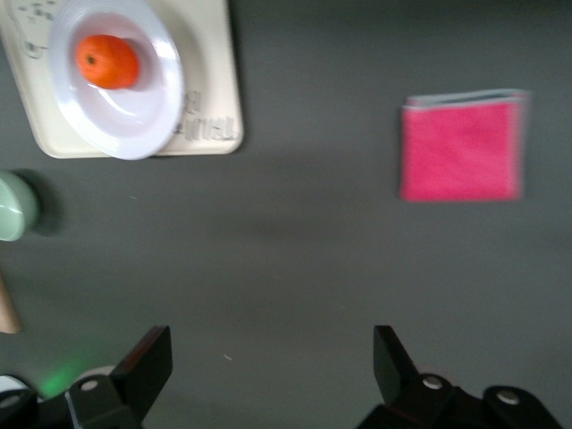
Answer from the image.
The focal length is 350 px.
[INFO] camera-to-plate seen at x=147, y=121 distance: 512 mm
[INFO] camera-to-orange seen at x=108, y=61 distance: 435 mm
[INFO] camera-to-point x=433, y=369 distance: 519 mm
